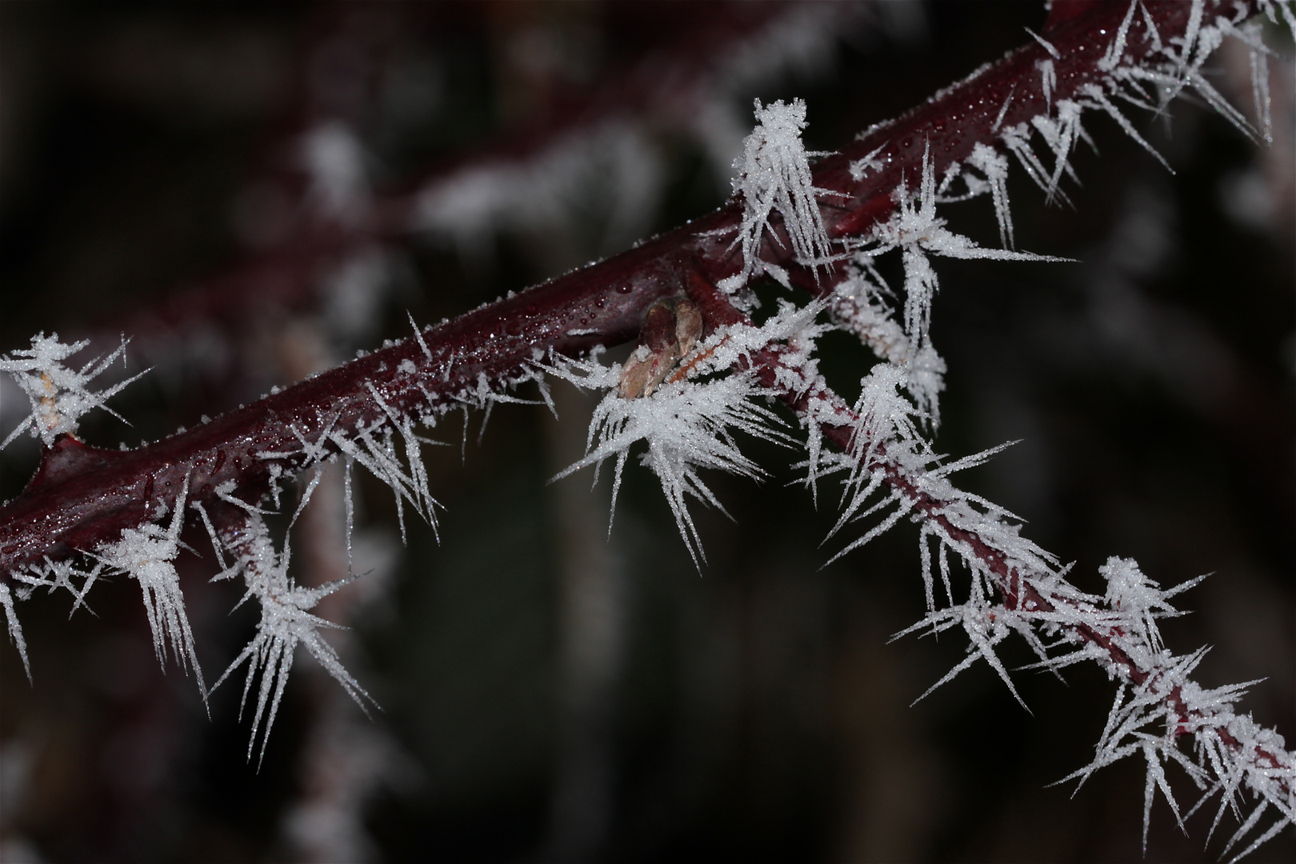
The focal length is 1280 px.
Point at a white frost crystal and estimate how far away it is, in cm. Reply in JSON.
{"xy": [779, 186], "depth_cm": 9.3}
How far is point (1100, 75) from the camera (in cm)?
10.0
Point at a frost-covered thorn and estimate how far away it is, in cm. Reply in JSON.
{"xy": [158, 583], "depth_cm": 9.6}
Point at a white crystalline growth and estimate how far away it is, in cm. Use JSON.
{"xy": [691, 414], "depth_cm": 9.2}
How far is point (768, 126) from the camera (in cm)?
9.3
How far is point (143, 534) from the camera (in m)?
0.098
